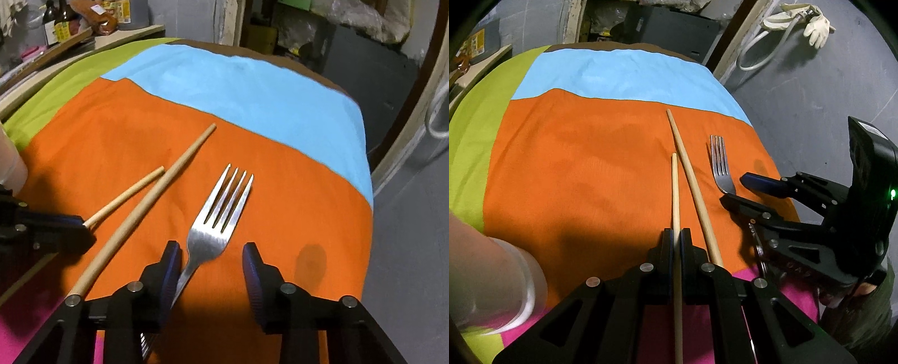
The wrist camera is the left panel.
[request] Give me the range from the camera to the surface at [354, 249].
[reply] 129 mm
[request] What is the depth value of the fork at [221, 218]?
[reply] 134 mm
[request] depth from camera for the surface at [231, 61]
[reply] 282 mm
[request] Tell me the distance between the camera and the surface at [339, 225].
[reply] 139 mm
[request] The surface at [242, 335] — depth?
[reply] 90 mm
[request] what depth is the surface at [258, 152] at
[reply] 172 mm
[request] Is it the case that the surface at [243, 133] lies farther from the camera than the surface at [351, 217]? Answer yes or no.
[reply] yes
